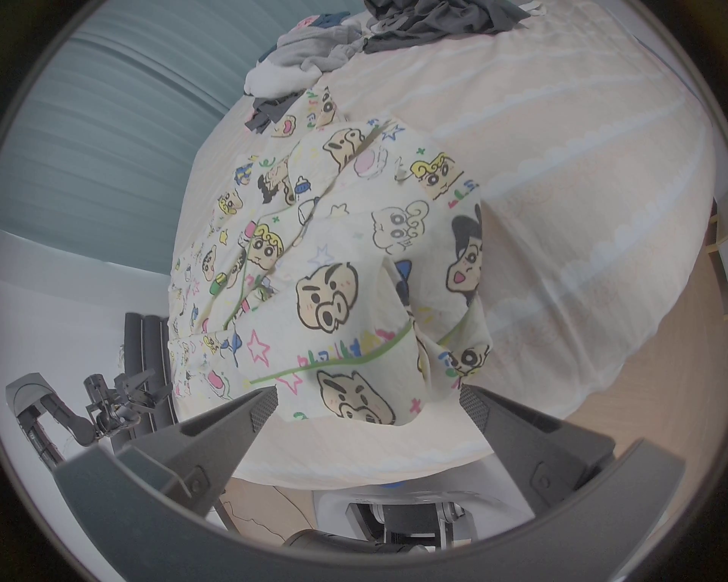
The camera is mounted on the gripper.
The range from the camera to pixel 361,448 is thirteen centimetres.
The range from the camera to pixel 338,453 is thirteen centimetres.
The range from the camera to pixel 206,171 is fifty centimetres.
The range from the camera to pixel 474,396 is eight centimetres.
